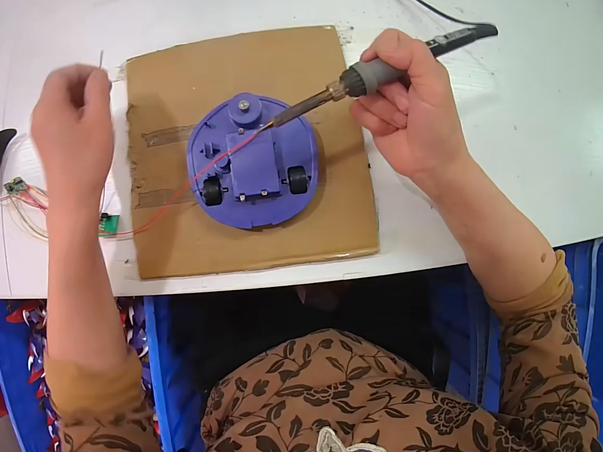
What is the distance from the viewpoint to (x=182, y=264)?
0.896ft

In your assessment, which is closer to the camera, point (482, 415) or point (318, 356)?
point (482, 415)

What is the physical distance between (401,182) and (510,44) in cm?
27.7

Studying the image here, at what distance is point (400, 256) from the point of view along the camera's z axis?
0.965 ft

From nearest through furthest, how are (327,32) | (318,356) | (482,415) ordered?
(482,415) < (327,32) < (318,356)

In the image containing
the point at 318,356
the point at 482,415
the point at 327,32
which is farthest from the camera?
the point at 318,356

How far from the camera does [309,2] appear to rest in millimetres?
285

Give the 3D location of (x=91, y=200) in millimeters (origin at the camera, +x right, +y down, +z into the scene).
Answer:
(-144, -20, 189)

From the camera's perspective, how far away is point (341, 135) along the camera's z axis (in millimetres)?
281

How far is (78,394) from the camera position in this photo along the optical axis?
0.620 ft

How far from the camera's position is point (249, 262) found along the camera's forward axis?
0.278 meters

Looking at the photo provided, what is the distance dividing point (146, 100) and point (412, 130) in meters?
0.236

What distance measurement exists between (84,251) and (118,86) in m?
0.180

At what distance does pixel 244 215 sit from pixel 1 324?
1.954 ft

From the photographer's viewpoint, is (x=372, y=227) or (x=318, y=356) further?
(x=318, y=356)

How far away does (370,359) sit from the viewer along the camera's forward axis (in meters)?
0.366

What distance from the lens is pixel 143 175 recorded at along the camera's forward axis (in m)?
0.266

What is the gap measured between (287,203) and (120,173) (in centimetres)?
16.0

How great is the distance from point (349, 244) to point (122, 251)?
0.210m

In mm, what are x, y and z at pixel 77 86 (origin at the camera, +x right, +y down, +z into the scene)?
(-167, -113, 188)

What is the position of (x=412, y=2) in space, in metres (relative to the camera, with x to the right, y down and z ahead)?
(0.143, -0.259, 0.297)

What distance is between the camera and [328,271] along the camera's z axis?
286mm
